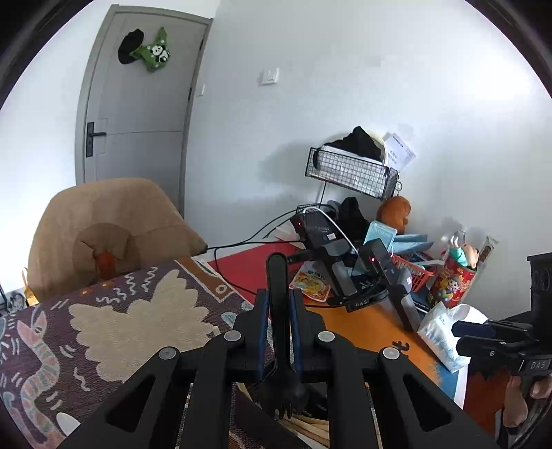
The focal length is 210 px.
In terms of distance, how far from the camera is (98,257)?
1.382ft

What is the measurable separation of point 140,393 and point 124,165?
5.278ft

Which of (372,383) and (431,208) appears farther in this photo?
(431,208)

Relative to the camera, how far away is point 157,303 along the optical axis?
32.9cm

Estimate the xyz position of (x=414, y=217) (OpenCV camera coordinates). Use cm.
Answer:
(43.1, -7.2, 56.7)

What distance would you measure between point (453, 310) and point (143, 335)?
55.0 centimetres

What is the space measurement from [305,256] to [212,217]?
42.07 inches

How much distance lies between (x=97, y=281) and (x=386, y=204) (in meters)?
0.842

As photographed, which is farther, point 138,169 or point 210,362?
point 138,169

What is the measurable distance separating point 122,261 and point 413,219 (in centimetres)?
86.6

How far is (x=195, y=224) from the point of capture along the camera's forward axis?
156.6 centimetres

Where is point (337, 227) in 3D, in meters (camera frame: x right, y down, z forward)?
(0.156, -0.033, 0.534)

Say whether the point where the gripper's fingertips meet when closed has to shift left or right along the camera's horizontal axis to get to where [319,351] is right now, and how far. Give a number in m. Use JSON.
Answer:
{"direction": "right", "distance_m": 0.017}

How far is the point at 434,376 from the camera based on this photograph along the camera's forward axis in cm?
25.6

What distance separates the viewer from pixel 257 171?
98.6cm

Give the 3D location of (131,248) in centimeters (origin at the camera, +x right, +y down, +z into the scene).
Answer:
(-38.8, 2.1, 47.1)

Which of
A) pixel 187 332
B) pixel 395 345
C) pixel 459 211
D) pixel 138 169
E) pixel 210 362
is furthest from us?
pixel 138 169

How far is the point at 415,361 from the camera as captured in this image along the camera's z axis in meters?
0.296

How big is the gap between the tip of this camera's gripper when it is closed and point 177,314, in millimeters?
272

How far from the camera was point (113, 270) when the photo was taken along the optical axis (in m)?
0.451

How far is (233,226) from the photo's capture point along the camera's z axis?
1.219 meters

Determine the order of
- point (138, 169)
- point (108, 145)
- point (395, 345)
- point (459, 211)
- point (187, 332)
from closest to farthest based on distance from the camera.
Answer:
1. point (187, 332)
2. point (395, 345)
3. point (459, 211)
4. point (108, 145)
5. point (138, 169)

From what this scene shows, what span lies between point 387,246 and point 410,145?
345 mm

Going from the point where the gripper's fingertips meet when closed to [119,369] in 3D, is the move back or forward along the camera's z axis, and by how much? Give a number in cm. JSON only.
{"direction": "forward", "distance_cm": 6.4}

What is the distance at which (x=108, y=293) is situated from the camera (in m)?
0.309

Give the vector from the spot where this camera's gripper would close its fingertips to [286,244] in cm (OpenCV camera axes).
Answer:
(2.7, -2.2, 50.3)

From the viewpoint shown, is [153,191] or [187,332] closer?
[187,332]
